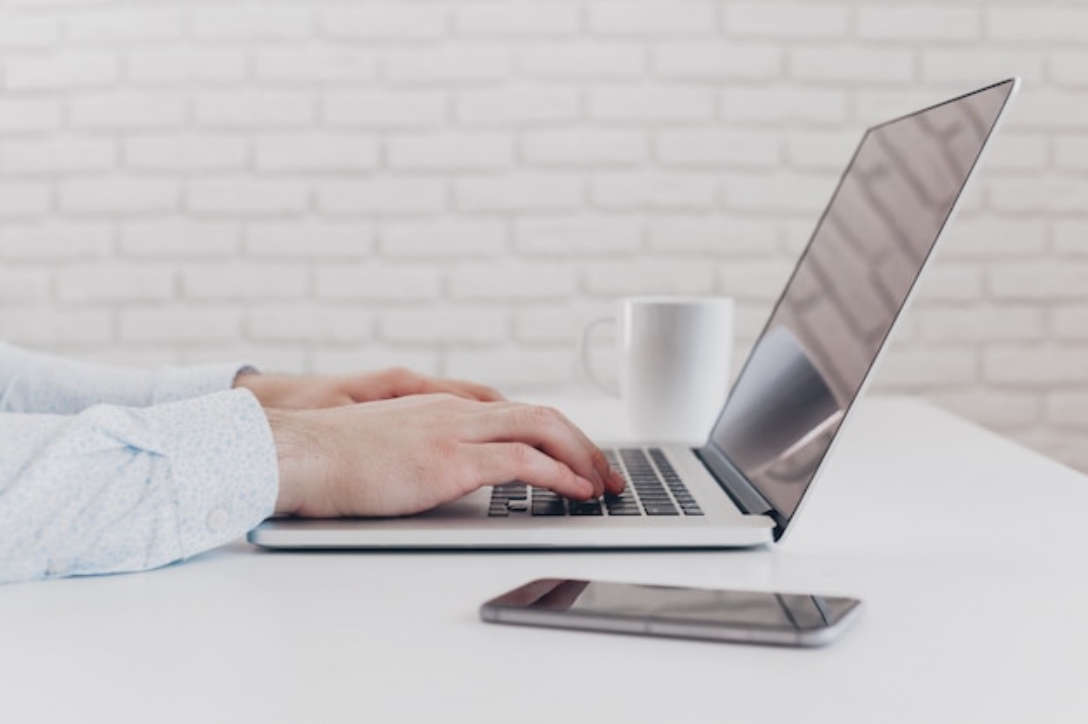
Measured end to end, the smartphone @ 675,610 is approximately 14.0 centimeters.
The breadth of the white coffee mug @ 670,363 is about 9.1 centimeters.
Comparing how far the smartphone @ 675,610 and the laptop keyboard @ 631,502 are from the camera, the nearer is the smartphone.
